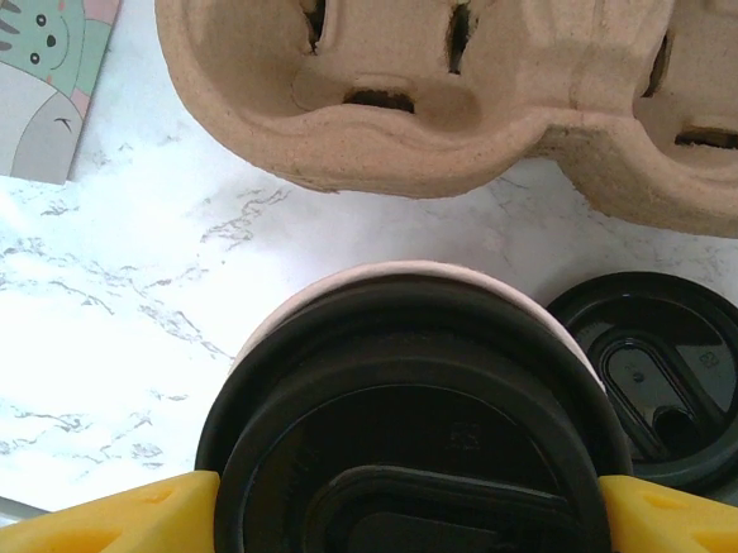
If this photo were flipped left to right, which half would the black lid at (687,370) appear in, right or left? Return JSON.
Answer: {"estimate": "left"}
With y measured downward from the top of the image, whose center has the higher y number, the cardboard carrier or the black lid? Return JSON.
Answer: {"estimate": "the black lid"}
